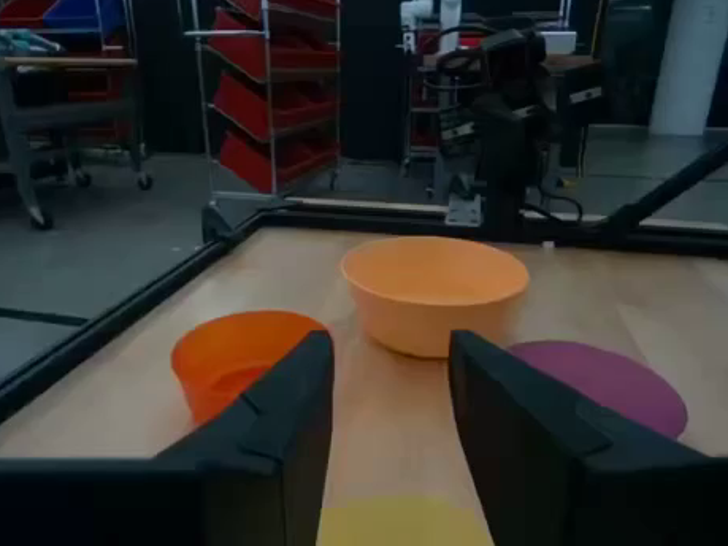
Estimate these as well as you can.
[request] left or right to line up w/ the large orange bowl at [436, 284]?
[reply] Should be right.
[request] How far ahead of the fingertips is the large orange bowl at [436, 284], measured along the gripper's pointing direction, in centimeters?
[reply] Roughly 40.3 centimeters ahead of the tips.
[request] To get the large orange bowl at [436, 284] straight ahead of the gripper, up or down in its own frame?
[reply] Move the gripper down.
